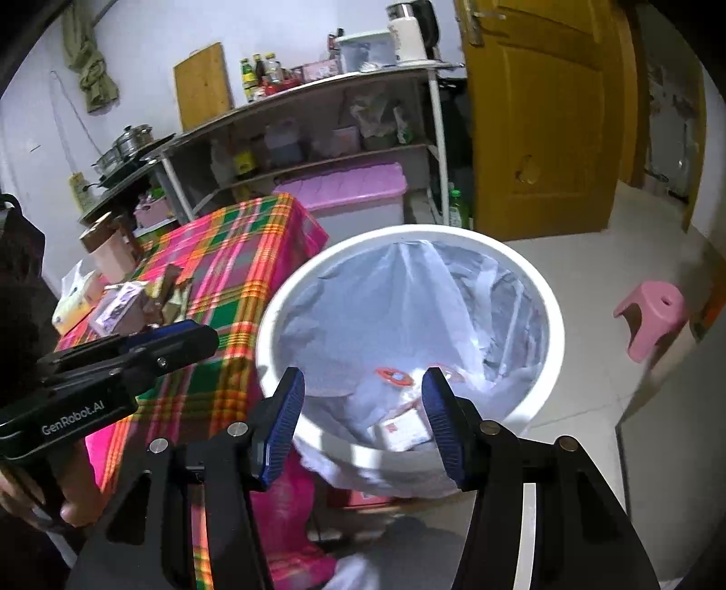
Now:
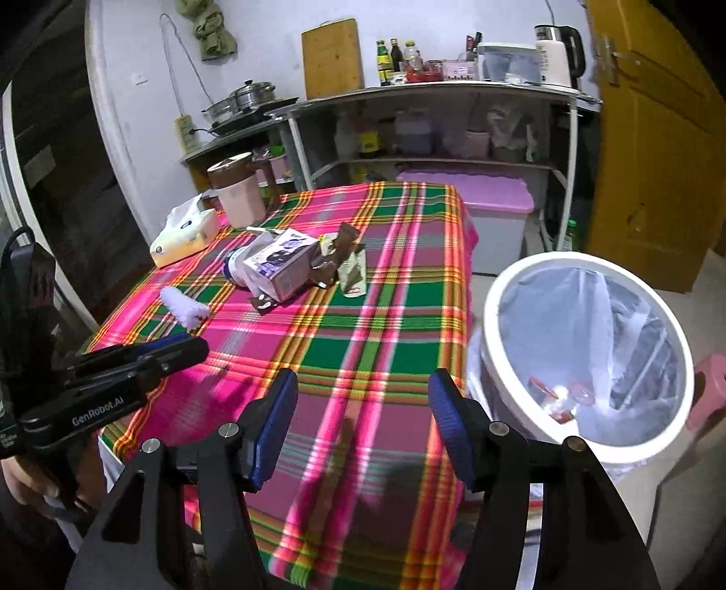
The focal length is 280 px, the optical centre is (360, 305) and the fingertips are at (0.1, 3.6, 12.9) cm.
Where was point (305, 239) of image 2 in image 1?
[134, 289]
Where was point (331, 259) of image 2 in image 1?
[158, 301]
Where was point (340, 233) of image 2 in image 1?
[166, 275]
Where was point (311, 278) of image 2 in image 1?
[147, 322]
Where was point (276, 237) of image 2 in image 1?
[118, 292]
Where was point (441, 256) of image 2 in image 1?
[247, 272]
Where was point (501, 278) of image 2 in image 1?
[292, 280]
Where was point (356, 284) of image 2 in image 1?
[176, 319]
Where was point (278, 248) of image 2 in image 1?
[118, 303]
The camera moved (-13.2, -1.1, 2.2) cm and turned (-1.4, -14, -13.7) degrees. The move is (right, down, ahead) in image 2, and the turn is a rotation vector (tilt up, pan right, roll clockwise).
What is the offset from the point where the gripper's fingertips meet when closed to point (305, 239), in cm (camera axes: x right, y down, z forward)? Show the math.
Same point in image 1: (134, 289)
Lens distortion: too large to triangulate
Depth: about 29.1 cm
Right of the camera: about -6.0 cm
Down from the camera: about -7.1 cm
Offset = (right, down, depth) - fingertips = (-6.0, -7.1, 29.1) - (0.1, 3.6, 12.9) = (-6.1, -10.7, 16.2) cm
Between the fingers? no
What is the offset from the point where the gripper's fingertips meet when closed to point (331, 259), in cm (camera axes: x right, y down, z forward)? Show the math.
Same point in image 1: (158, 301)
Lens distortion: too large to triangulate
Depth: about 29.6 cm
Right of the camera = (x - centre x) * depth / focal length = (331 - 360) * 29.6 / 280 = -3.1 cm
Down from the camera = (y - centre y) * depth / focal length = (259 - 305) * 29.6 / 280 = -4.9 cm
Offset = (right, down, depth) - fingertips = (-3.1, -4.9, 29.6) - (0.1, 3.6, 12.9) = (-3.2, -8.5, 16.7) cm
Between the fingers? no
